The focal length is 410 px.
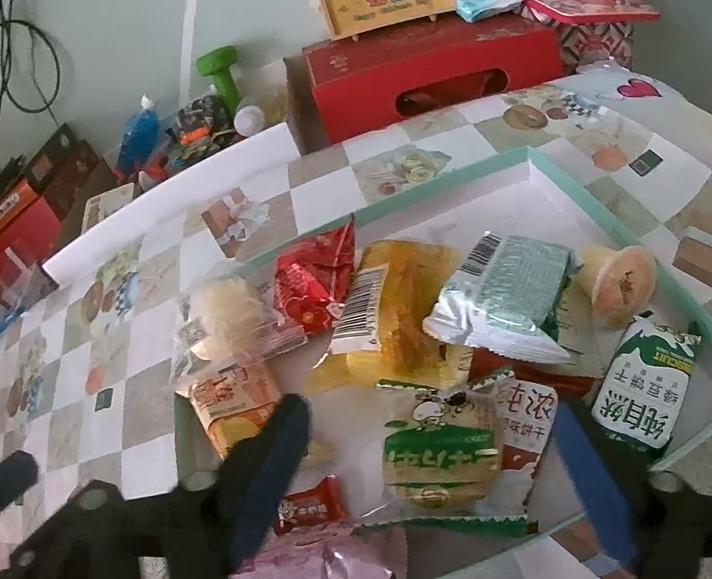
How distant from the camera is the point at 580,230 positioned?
24.2 cm

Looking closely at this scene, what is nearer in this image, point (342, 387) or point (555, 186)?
point (342, 387)

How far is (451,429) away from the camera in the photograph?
5.91 inches

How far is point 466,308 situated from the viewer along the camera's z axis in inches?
7.11

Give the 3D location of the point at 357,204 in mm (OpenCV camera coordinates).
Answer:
(1, -72, 337)

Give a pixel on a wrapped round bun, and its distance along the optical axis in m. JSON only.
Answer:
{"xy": [225, 314], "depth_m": 0.219}

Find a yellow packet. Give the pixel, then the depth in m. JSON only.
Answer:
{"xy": [396, 314], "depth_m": 0.190}

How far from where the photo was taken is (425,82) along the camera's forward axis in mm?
447

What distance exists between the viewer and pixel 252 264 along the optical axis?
290 mm

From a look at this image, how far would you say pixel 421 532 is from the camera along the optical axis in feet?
0.55

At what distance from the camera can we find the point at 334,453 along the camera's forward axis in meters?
0.20

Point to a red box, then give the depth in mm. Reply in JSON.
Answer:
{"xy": [427, 77], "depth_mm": 444}

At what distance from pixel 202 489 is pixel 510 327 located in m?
0.14

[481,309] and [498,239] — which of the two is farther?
[498,239]

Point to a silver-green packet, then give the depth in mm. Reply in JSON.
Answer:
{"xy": [507, 288], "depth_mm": 177}

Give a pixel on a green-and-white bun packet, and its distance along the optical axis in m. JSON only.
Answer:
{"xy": [442, 453], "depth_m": 0.144}

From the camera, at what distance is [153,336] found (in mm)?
325

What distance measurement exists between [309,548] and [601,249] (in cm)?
20.4

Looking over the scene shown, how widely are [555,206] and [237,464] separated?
0.881 ft

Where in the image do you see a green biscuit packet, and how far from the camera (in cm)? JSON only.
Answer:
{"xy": [644, 394], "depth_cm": 14.4}

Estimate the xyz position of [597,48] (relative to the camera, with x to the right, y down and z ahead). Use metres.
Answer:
(0.366, -0.393, 0.475)

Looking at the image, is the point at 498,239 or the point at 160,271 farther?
the point at 160,271

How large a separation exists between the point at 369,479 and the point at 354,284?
0.336ft
